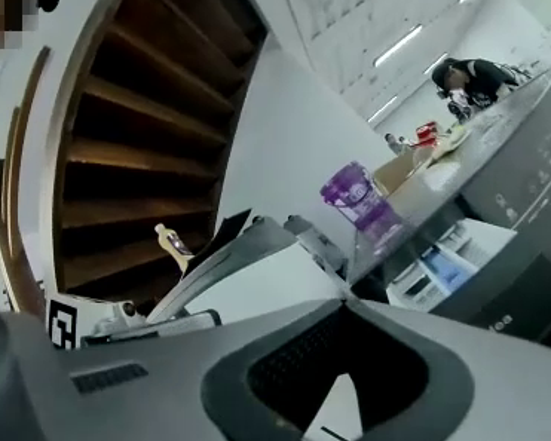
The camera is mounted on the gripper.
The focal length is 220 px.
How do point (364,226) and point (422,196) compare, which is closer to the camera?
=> point (422,196)
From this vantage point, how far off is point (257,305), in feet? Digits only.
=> 1.7
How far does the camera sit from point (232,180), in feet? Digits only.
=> 6.1
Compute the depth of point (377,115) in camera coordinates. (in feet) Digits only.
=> 14.8
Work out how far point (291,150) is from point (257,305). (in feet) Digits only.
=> 4.6
